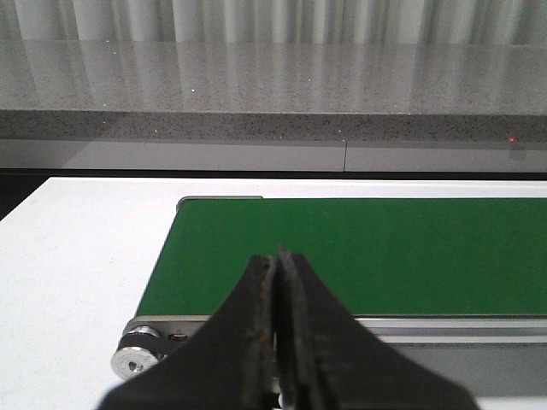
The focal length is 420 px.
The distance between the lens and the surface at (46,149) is 23.0 inches.
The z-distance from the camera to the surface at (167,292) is 11.1 inches.
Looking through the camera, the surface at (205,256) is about 12.5 inches away.
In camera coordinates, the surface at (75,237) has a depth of 18.0 inches.
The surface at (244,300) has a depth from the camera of 3.6 inches.
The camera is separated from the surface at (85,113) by 21.8 inches.
